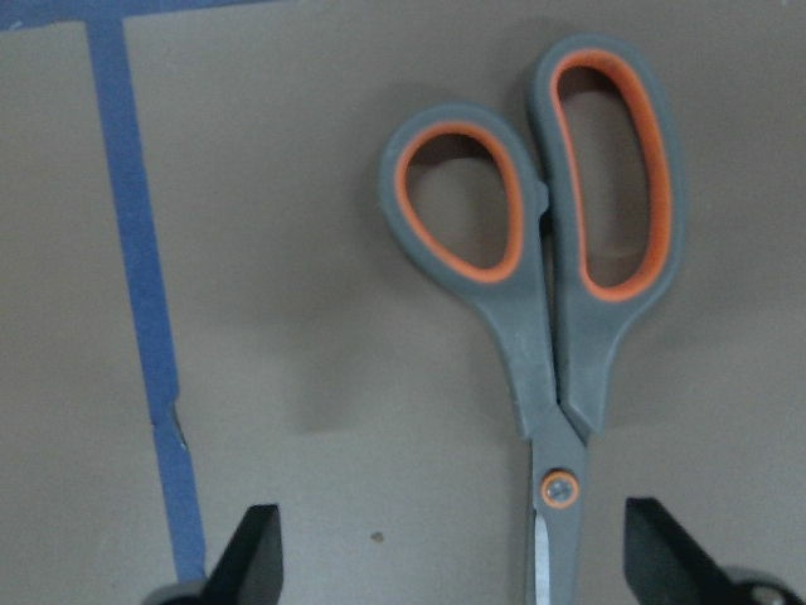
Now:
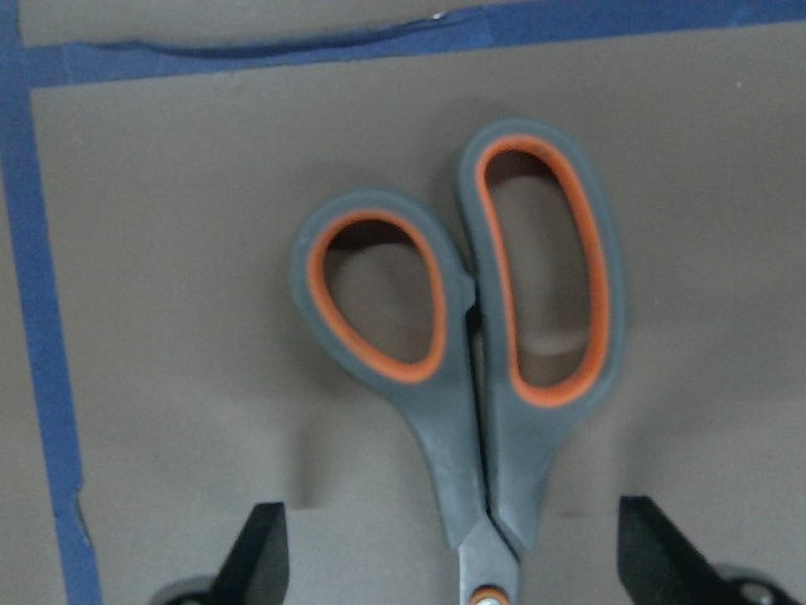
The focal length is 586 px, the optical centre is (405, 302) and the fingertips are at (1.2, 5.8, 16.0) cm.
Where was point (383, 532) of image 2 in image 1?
[459, 428]
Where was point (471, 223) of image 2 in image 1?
[545, 133]
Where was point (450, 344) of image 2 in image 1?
[526, 245]
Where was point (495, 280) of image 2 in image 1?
[567, 183]
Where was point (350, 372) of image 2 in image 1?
[432, 275]
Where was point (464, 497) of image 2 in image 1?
[537, 386]
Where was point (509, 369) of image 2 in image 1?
[579, 268]
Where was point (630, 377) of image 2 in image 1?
[689, 272]
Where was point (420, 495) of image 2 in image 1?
[493, 391]
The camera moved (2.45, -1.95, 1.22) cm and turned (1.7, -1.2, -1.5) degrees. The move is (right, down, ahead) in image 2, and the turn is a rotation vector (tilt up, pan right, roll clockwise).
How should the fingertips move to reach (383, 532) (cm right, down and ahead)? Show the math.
Same point in image 1: (459, 428)
Lens distortion: small
Corrected for the turn = (459, 428) rotated by (-1.7, 1.2, 1.5) degrees = (468, 448)
Disparity in x = 468 - 383 = 85 px
Pixels from centre = 468 - 405 = 63 px
Depth = (focal length × move right - pixels from centre × move ahead) / disparity = (586 × 2.45 - 63 × 1.22) / 85 = (1435.7 - 76.86) / 85 = 1358.84 / 85 = 16.0 cm
Right of the camera = (x - centre x) × depth / focal length = (383 - 405) × 16.0 / 586 = -0.6 cm
Down from the camera = (y - centre y) × depth / focal length = (532 - 302) × 16.0 / 586 = 6.3 cm
From the fingertips = (right, down, depth) - fingertips = (-0.6, 6.3, 16.0) - (1.2, 5.8, 16.0) = (-1.8, 0.5, 0.0) cm
Between the fingers? yes
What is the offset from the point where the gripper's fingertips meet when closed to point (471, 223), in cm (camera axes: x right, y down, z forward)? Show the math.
Same point in image 1: (545, 133)
Lens distortion: small
Corrected for the turn = (545, 133) rotated by (-1.7, 1.2, 1.5) degrees = (561, 155)
Disparity in x = 561 - 471 = 90 px
Pixels from centre = 561 - 405 = 156 px
Depth = (focal length × move right - pixels from centre × move ahead) / disparity = (586 × 2.45 - 156 × 1.22) / 90 = (1435.7 - 190.32) / 90 = 1245.38 / 90 = 13.8 cm
Right of the camera = (x - centre x) × depth / focal length = (471 - 405) × 13.8 / 586 = 1.6 cm
Down from the camera = (y - centre y) × depth / focal length = (223 - 302) × 13.8 / 586 = -1.9 cm
From the fingertips = (right, down, depth) - fingertips = (1.6, -1.9, 13.8) - (1.2, 5.8, 16.0) = (0.4, -7.7, -2.2) cm
Between the fingers? no
